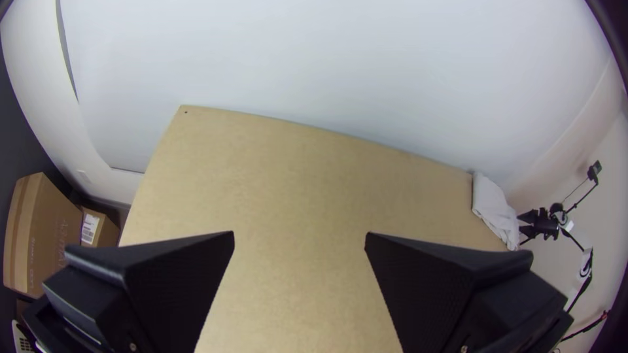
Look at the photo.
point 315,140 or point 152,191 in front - Point 152,191
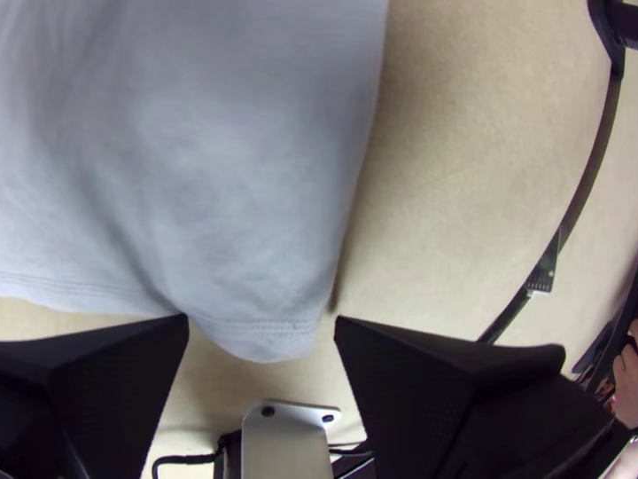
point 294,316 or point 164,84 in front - Point 164,84
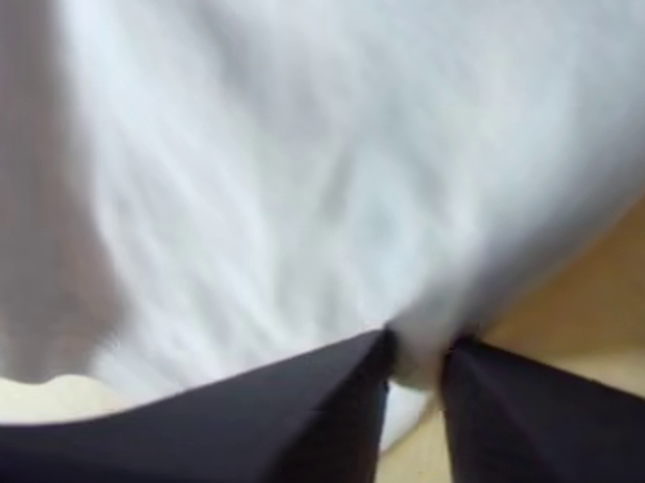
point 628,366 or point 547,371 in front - Point 547,371
